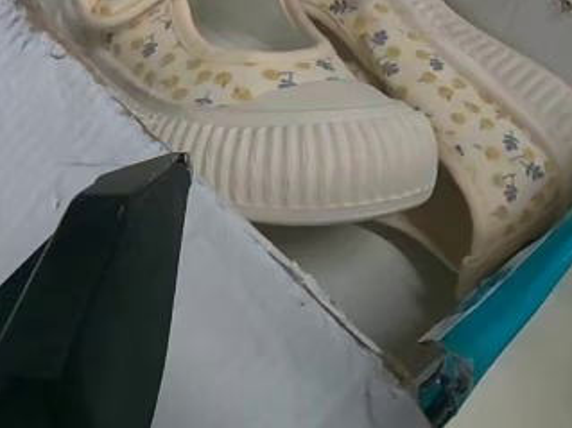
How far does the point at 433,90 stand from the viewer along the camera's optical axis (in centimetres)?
21.9

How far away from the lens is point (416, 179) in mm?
194

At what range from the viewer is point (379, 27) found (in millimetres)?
229

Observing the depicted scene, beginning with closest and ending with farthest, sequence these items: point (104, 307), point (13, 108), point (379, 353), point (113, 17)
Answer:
1. point (104, 307)
2. point (379, 353)
3. point (13, 108)
4. point (113, 17)

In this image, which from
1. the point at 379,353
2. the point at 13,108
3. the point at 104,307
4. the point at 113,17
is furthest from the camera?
the point at 113,17

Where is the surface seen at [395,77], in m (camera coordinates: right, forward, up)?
(0.035, 0.223, 0.044)

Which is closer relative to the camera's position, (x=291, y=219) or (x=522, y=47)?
(x=291, y=219)

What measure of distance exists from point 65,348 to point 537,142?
184 mm

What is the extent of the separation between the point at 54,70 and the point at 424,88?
11.0cm

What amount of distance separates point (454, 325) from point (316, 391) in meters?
0.032

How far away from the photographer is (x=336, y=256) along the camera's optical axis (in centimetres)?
25.1

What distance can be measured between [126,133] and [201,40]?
58 millimetres

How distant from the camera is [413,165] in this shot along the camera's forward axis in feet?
0.633

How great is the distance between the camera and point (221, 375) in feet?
0.476

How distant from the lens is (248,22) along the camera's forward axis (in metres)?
0.261

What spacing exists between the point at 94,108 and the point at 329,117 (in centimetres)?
6.0

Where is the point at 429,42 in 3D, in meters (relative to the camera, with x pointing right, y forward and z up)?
(0.047, 0.229, 0.057)

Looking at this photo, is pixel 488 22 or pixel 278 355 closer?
pixel 278 355

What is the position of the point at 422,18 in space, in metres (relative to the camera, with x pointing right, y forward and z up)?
(0.046, 0.233, 0.066)

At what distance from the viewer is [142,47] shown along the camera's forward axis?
0.214 meters

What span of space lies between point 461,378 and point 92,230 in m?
0.087

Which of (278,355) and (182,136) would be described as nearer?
(278,355)

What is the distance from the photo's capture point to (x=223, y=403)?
0.474ft
